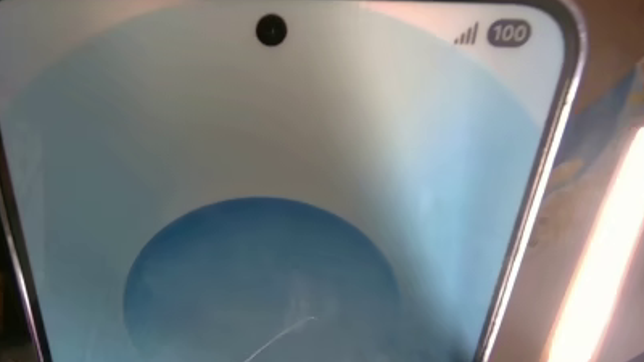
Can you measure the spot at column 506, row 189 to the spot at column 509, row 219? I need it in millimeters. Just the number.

4

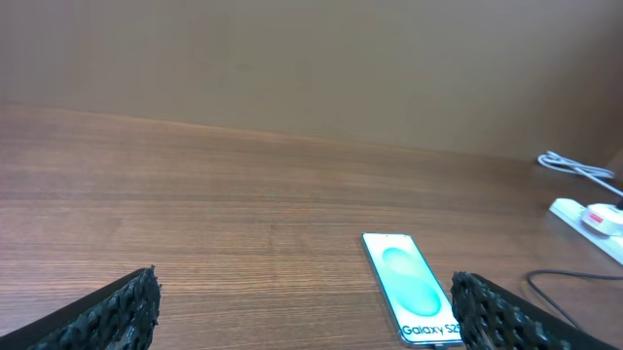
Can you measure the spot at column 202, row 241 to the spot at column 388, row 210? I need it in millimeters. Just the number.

270

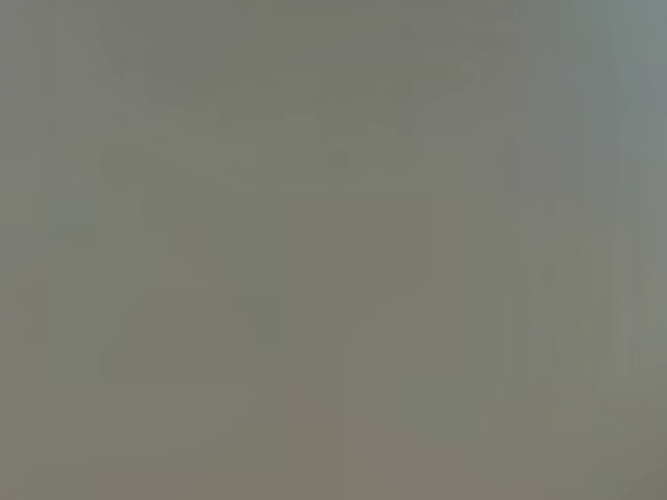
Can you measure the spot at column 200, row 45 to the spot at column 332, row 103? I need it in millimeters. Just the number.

94

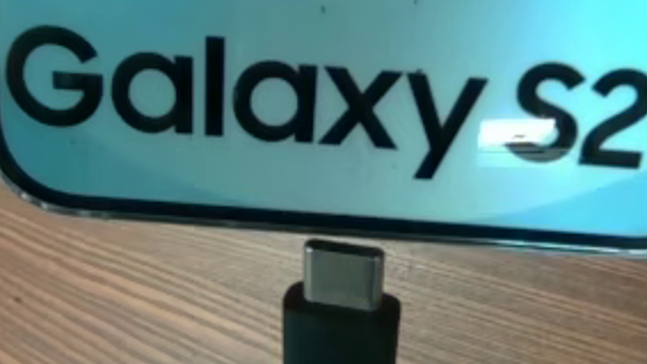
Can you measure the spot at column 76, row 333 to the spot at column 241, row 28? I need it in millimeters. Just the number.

394

